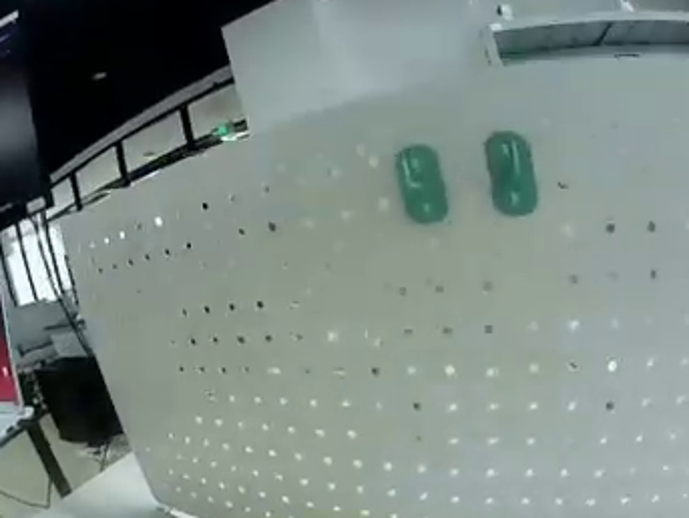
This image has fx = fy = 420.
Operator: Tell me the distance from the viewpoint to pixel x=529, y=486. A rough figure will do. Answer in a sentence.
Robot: From the viewpoint of this photo, pixel x=529, y=486 is 24 centimeters away.
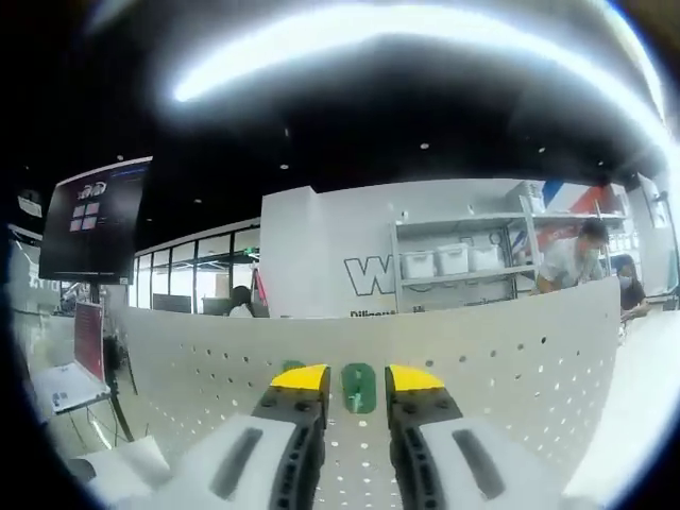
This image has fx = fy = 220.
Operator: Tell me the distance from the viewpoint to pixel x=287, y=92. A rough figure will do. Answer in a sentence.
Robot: From the viewpoint of this photo, pixel x=287, y=92 is 146 centimeters away.
